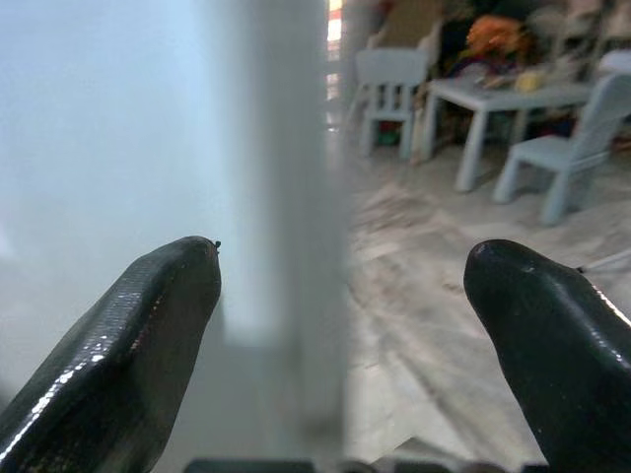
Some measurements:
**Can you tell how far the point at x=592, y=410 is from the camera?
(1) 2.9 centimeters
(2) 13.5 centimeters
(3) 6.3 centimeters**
3

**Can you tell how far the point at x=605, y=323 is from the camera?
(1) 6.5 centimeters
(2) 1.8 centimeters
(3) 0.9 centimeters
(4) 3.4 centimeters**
1

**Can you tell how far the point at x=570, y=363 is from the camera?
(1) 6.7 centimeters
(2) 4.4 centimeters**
1

